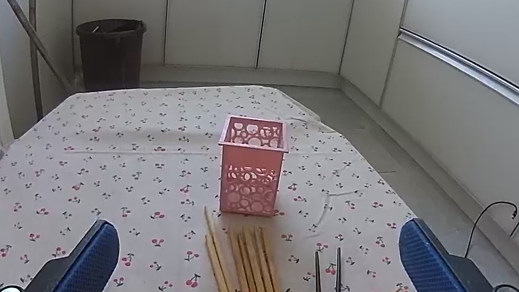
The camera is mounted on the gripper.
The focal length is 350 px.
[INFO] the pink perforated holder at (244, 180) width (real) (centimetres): 7
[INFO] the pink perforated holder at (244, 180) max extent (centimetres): 12
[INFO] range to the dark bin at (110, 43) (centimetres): 104
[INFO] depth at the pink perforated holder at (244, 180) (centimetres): 40
